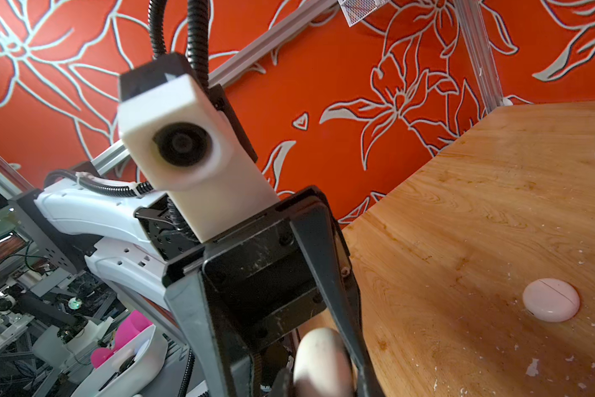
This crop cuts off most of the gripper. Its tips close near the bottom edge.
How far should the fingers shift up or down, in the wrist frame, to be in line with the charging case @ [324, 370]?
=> up 16 mm
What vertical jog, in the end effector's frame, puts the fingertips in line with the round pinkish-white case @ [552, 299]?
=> down 118 mm
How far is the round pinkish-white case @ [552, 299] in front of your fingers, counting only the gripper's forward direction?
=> 179 mm
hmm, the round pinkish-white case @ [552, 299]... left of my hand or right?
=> right
